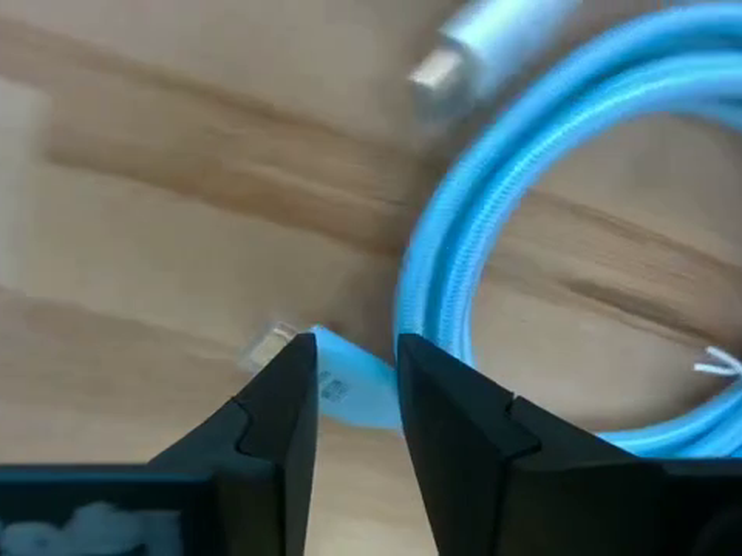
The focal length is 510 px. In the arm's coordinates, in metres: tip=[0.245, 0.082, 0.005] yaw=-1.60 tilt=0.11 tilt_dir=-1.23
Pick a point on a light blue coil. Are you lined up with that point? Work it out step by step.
Light blue coil: at (713, 62)
Going straight down, the gripper lands at: (349, 312)
Error right in the picture ≈ 0.075 m
Error up in the picture ≈ 0.061 m
Picture right, in the arm's axes = (cos(yaw), sin(yaw)) = (cos(-1.60), sin(-1.60)) = (-0.029, -1.000)
Picture up, in the arm's axes = (-sin(yaw), cos(yaw)) = (1.000, -0.029)
Move = error right × picture right + error up × picture up = 0.075 × (-0.029, -1.000) + 0.061 × (1.000, -0.029) = (0.059, -0.077) m
Target = tip + move = (0.245, 0.082) + (0.059, -0.077) = (0.304, 0.005) m
Length of the move = √(0.059² + (-0.077)²) = 0.097 m
Lined up (within 0.02 m)? 0.097 ≥ 0.02, so no
